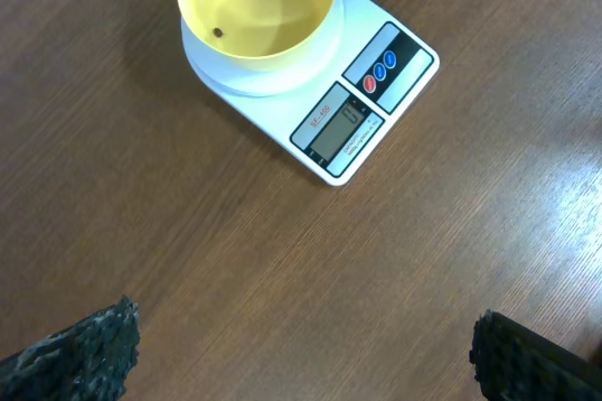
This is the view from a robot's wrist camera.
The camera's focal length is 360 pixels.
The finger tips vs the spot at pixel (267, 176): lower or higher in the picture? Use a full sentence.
The finger tips are lower in the picture.

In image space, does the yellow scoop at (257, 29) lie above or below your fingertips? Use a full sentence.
The yellow scoop at (257, 29) appears above the fingertips in the camera image.

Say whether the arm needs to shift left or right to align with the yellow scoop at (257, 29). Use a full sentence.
The yellow scoop at (257, 29) lies to the gripper's left.

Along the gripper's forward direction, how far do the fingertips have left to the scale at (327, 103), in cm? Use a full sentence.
Projected onto the approach axis, the distance from the fingertips to the scale at (327, 103) comes to 25.1 cm.

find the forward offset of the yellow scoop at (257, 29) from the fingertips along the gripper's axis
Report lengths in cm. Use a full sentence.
Looking down the gripper's axis, the fingertips are behind the yellow scoop at (257, 29) by 26.9 cm.

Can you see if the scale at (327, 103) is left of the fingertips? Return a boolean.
False

